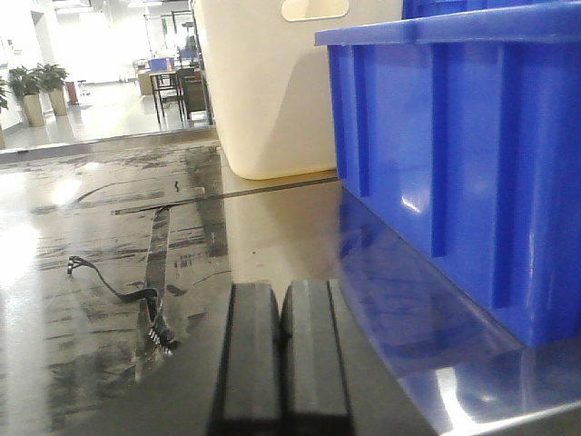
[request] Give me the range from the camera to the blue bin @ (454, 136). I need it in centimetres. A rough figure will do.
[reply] 27 centimetres
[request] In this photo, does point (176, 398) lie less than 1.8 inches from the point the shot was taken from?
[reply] no
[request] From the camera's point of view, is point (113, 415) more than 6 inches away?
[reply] no
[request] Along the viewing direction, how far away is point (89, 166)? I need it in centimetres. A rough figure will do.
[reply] 73 centimetres
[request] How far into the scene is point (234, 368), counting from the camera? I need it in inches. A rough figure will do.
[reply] 3 inches
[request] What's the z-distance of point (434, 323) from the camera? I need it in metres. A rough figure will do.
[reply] 0.26 metres
